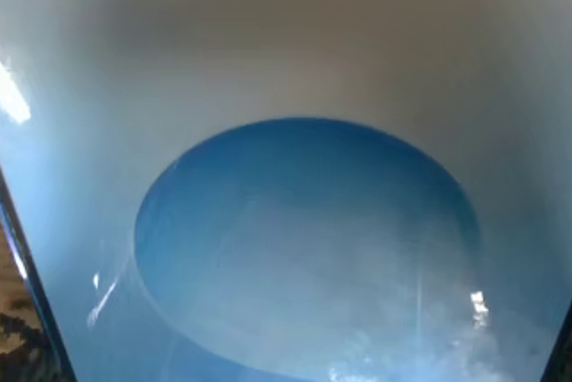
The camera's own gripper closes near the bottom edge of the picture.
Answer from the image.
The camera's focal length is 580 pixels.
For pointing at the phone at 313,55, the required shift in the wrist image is up.
